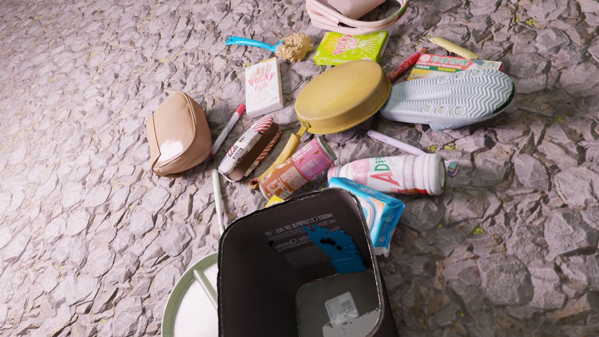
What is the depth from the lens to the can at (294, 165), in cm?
79.8
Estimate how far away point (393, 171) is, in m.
0.70
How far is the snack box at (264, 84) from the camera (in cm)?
101.6
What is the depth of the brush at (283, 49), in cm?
108.0
